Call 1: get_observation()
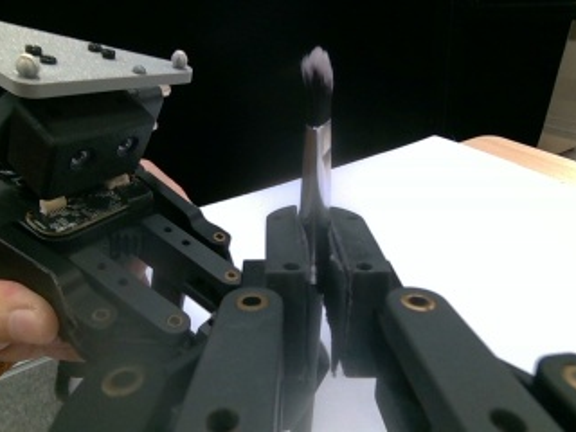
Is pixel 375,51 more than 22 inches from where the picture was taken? yes
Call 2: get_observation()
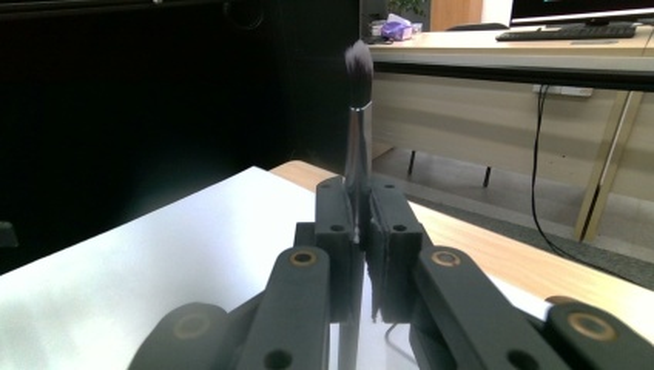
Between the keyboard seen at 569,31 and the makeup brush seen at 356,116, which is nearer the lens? makeup brush
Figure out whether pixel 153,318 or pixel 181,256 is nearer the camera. pixel 153,318
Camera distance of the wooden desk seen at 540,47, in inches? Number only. 44.2
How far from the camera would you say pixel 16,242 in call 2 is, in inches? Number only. 12.7
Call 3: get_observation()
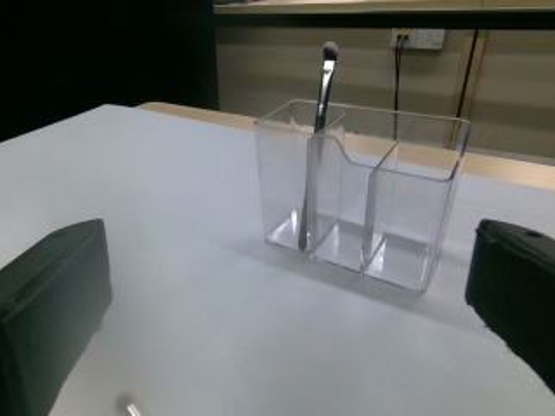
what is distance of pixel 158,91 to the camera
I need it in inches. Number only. 59.4
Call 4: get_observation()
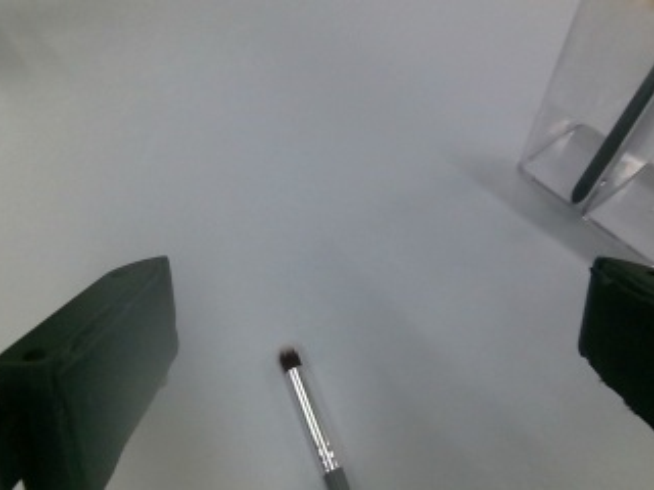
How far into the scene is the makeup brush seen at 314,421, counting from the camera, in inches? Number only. 6.7
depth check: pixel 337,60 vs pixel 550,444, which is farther pixel 337,60
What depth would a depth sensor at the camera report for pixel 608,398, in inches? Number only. 6.6
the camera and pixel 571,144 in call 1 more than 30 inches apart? yes
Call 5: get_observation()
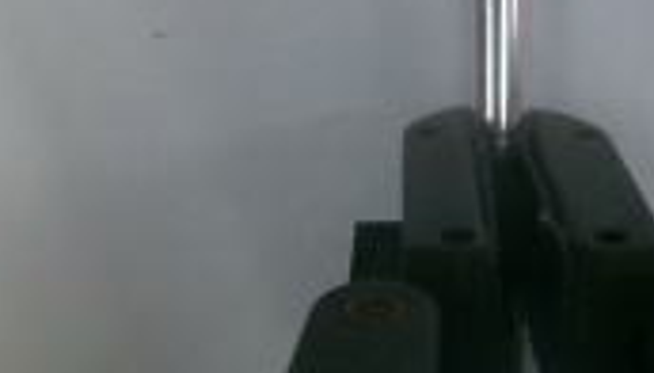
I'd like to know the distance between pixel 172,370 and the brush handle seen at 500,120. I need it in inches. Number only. 2.4
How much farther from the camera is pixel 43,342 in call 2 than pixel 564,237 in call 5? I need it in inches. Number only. 10.7
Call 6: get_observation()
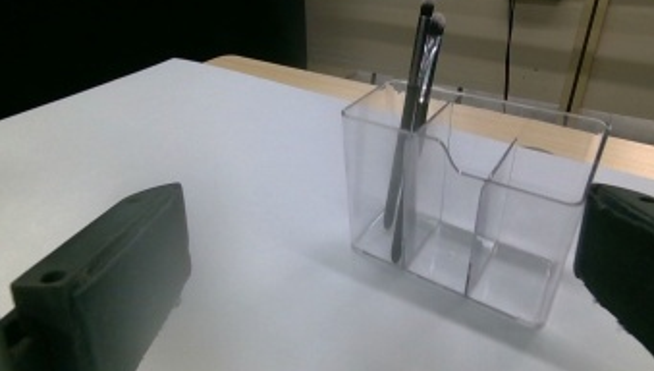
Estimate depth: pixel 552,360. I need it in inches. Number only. 8.2
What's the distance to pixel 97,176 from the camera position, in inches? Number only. 15.3
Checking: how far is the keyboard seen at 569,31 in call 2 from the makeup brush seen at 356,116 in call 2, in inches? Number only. 62.0
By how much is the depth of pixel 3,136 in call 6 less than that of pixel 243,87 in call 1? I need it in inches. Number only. 22.3
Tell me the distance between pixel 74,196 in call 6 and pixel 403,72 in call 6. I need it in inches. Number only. 57.8
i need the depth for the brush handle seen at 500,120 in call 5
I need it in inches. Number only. 3.7
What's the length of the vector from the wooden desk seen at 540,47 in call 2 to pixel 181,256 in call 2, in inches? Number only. 50.0
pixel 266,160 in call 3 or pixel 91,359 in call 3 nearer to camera pixel 91,359 in call 3
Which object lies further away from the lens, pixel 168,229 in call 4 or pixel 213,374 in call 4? pixel 168,229 in call 4
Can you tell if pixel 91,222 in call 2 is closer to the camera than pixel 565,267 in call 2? no
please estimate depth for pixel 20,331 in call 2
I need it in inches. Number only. 14.2
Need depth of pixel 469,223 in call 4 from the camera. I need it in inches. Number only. 8.6
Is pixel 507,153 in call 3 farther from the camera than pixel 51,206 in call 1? yes
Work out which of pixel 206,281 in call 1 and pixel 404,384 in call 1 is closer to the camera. pixel 404,384 in call 1
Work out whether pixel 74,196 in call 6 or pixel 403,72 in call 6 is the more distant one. pixel 403,72 in call 6
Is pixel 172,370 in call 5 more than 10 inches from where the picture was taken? no
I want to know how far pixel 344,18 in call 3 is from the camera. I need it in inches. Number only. 41.9
